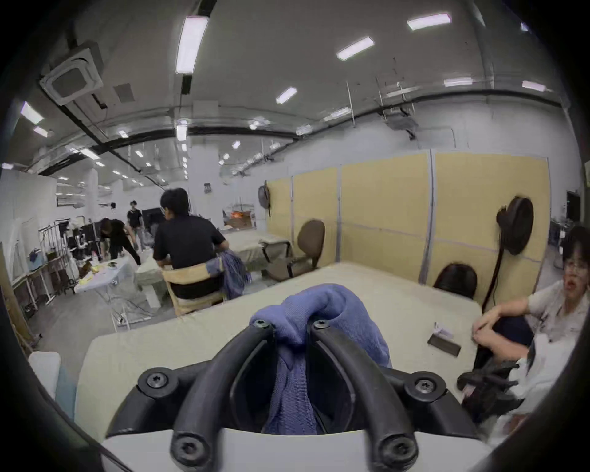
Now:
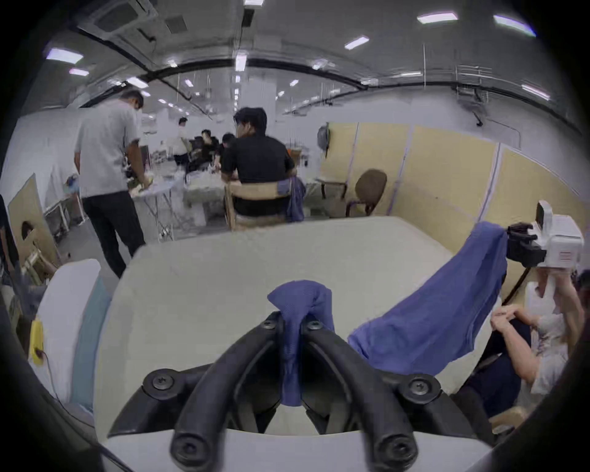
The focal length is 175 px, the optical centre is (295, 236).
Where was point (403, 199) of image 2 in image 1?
[348, 241]
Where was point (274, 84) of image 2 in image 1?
[216, 149]
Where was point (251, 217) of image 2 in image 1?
[191, 299]
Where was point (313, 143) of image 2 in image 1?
[257, 204]
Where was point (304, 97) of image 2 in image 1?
[247, 157]
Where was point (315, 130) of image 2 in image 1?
[256, 190]
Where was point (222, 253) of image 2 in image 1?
[161, 345]
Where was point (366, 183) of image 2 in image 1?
[306, 236]
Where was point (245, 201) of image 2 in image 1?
[181, 286]
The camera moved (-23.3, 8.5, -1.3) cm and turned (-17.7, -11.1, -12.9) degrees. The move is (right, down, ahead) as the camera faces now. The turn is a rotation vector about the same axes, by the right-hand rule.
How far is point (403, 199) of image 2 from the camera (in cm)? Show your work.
Match in image 1: (348, 241)
Lens distortion: too large to triangulate
Depth by eye ~ 164.8 cm
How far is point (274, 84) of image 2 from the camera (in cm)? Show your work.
Match in image 1: (216, 149)
Lens distortion: too large to triangulate
Depth by eye ~ 464.9 cm
